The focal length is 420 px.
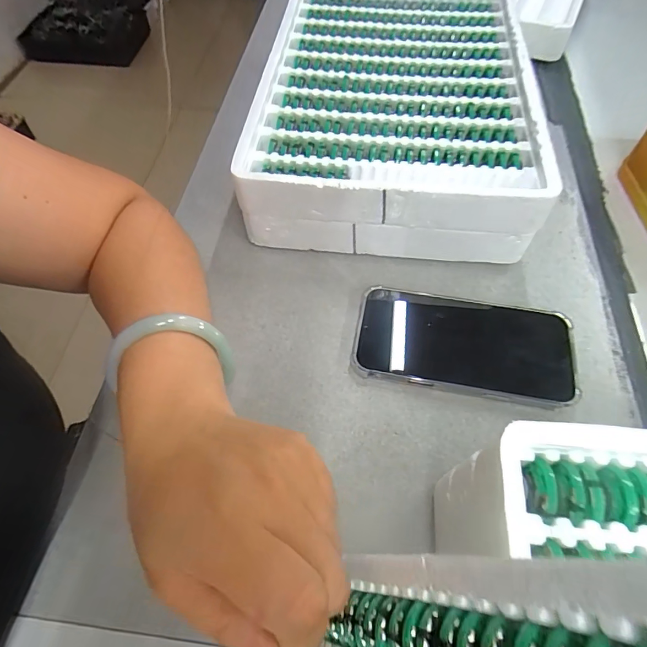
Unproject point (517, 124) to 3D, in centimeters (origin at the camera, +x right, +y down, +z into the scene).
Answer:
(16.9, -17.3, 35.9)

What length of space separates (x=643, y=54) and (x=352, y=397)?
106.6 centimetres

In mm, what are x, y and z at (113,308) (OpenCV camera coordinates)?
(-139, -10, 279)

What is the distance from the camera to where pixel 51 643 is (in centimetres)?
24.5

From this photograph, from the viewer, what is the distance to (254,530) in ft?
0.448

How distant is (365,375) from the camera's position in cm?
32.1

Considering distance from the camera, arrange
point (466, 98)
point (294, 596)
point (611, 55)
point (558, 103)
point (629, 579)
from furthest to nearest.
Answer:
point (611, 55)
point (558, 103)
point (466, 98)
point (294, 596)
point (629, 579)

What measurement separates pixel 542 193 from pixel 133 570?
369 mm

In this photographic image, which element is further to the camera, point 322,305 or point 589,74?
point 589,74

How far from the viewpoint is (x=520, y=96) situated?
373 mm

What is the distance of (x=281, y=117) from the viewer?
1.204 ft

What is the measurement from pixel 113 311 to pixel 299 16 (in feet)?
1.302

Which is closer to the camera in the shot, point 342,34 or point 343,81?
point 343,81

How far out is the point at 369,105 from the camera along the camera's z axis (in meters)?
0.380

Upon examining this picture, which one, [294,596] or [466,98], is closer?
[294,596]

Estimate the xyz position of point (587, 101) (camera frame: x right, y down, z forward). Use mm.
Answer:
(624, -526, 971)

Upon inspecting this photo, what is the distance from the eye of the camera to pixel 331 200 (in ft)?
1.053

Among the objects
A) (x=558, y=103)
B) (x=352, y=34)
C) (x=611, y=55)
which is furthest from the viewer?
(x=611, y=55)

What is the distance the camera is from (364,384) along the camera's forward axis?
0.320 meters

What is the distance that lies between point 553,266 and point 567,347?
3.59 inches

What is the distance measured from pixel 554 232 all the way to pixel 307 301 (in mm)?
245

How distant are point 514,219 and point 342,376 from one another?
0.179 m

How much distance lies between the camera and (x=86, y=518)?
0.897 feet
